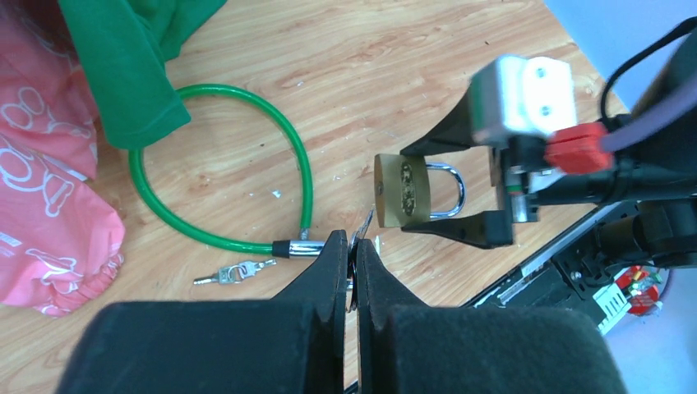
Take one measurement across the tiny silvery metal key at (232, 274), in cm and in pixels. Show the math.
Actual size ≈ 8.3 cm
Opposite edges: (197, 284), (276, 262)
Size in the image = √((276 − 197)² + (284 − 262)²) = 82 px
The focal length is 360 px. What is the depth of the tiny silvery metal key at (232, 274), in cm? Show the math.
Distance from the camera = focal length × actual size / size in the image = 360 × 8.3 / 82 = 36.4 cm
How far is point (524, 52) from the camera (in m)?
0.605
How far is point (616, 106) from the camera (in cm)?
62.3
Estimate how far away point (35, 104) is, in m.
0.289
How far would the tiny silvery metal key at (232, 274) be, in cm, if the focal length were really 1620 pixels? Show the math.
Distance from the camera = focal length × actual size / size in the image = 1620 × 8.3 / 82 = 164.0 cm
